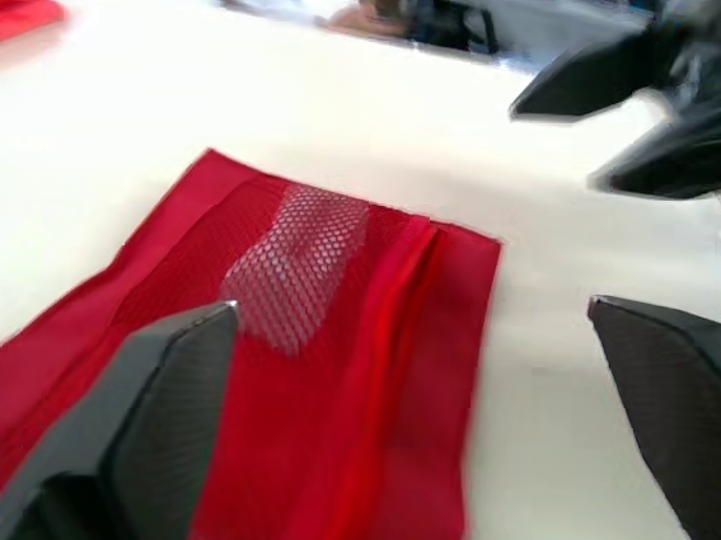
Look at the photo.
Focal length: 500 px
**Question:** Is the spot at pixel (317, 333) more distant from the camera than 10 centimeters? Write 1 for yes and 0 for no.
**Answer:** 1

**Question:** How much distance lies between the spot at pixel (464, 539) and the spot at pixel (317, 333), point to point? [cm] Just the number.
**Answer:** 9.5

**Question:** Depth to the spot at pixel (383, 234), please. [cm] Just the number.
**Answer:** 26.2

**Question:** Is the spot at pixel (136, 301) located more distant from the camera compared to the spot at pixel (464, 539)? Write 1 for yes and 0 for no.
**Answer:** 1

